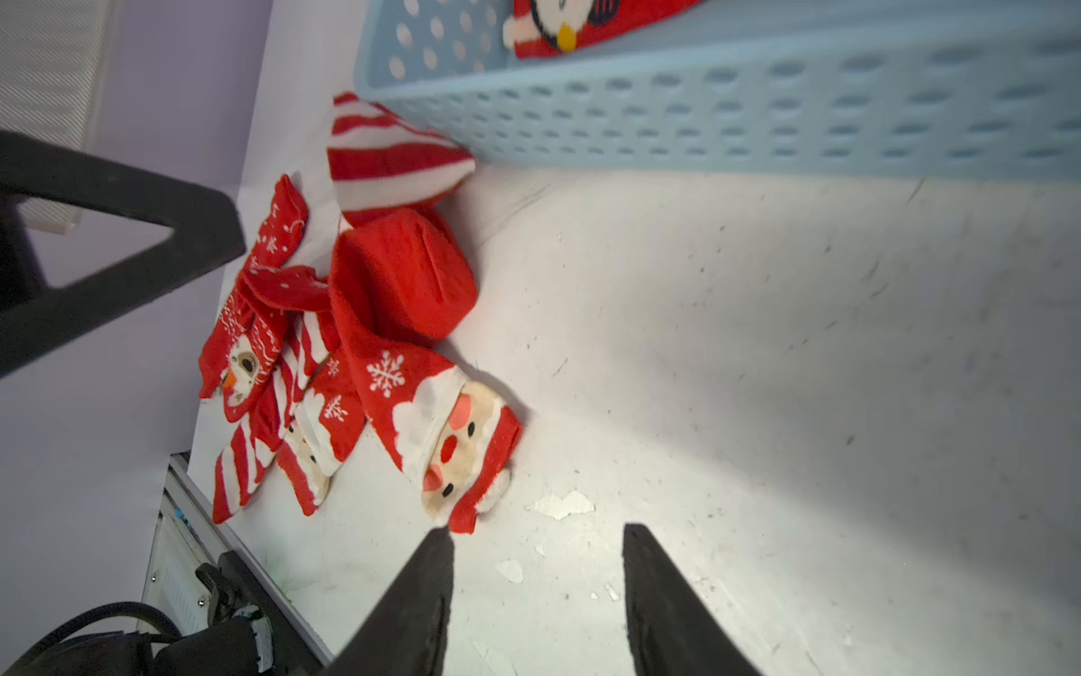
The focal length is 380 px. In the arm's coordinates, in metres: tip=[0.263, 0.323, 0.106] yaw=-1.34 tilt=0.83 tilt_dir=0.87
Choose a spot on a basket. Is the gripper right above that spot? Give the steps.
Basket: at (884, 88)
Going straight down, the gripper lands at: (646, 482)
Gap right in the picture ≈ 0.082 m
Gap up in the picture ≈ 0.104 m
Picture right, in the arm's axes = (cos(yaw), sin(yaw)) = (cos(-1.34), sin(-1.34)) = (0.229, -0.973)
Picture up, in the arm's axes = (-sin(yaw), cos(yaw)) = (0.973, 0.229)
Move = gap right * picture right + gap up * picture up = 0.082 * (0.229, -0.973) + 0.104 * (0.973, 0.229) = (0.120, -0.056) m
Goal = tip + move = (0.263, 0.323) + (0.120, -0.056) = (0.383, 0.267) m
Distance to move = sqrt(0.120^2 + (-0.056)^2) = 0.132 m
Lined up (within 0.02 m)? 0.132 >= 0.02, so no
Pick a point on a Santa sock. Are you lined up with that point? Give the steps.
Santa sock: at (403, 292)
Going straight down, the gripper lands at: (646, 482)
Gap right in the picture ≈ -0.128 m
Gap up in the picture ≈ 0.093 m
Picture right, in the arm's axes = (cos(yaw), sin(yaw)) = (cos(-1.34), sin(-1.34)) = (0.229, -0.973)
Picture up, in the arm's axes = (-sin(yaw), cos(yaw)) = (0.973, 0.229)
Move = gap right * picture right + gap up * picture up = -0.128 * (0.229, -0.973) + 0.093 * (0.973, 0.229) = (0.061, 0.146) m
Goal = tip + move = (0.263, 0.323) + (0.061, 0.146) = (0.324, 0.469) m
Distance to move = sqrt(0.061^2 + 0.146^2) = 0.158 m
Lined up (within 0.02 m)? 0.158 >= 0.02, so no
